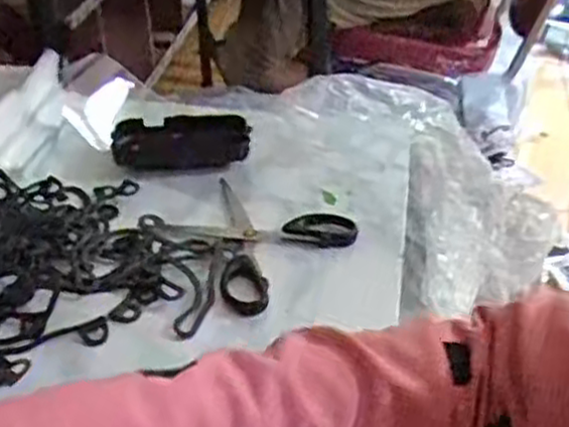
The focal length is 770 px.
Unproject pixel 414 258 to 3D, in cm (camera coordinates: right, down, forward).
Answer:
(14.4, 5.0, 85.7)

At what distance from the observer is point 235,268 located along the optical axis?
515 millimetres

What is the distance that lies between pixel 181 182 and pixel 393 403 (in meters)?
0.364

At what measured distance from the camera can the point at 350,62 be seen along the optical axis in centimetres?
157.4

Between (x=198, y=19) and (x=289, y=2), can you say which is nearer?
(x=289, y=2)

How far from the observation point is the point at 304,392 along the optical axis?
0.901 feet

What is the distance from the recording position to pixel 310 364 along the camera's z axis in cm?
28.5

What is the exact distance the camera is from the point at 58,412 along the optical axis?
246 mm

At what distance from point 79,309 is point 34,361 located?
0.161 feet

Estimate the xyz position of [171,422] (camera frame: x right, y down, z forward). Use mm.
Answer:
(-38, 70, 257)

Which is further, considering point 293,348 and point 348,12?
point 348,12

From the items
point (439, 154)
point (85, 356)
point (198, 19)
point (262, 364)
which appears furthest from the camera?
point (198, 19)

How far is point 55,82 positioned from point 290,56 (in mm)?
1037

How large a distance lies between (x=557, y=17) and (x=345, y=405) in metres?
2.431

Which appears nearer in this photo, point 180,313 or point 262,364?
point 262,364

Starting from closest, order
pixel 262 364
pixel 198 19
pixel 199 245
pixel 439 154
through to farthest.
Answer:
pixel 262 364
pixel 199 245
pixel 439 154
pixel 198 19

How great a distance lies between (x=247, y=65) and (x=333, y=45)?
1.040ft

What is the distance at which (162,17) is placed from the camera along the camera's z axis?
7.706 ft

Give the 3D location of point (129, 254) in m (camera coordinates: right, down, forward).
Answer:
(-0.106, 0.028, 0.527)

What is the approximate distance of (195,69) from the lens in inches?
92.33

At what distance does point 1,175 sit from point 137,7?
1717mm

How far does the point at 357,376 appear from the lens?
0.283 metres

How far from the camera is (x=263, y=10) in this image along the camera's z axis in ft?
5.118
